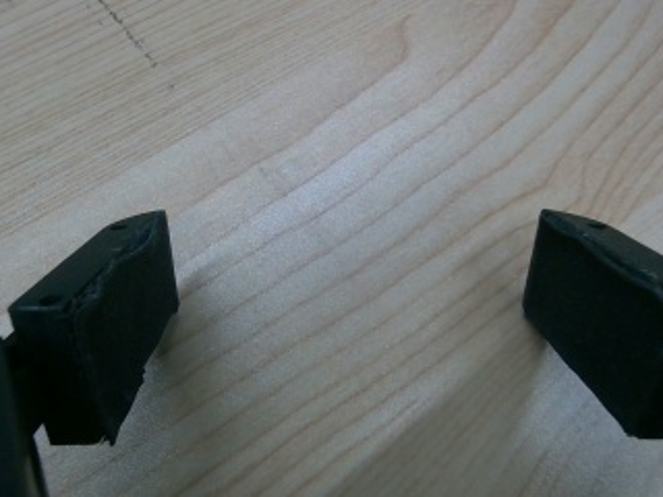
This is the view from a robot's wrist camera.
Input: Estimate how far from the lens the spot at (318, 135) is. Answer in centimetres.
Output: 12.1 cm
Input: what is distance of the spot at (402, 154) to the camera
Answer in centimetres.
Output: 11.9 cm
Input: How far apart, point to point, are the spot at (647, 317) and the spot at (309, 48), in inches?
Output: 4.4 in
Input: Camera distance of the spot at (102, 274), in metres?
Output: 0.066 m
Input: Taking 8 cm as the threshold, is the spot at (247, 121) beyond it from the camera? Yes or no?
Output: yes
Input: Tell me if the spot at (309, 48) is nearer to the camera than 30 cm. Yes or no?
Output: yes
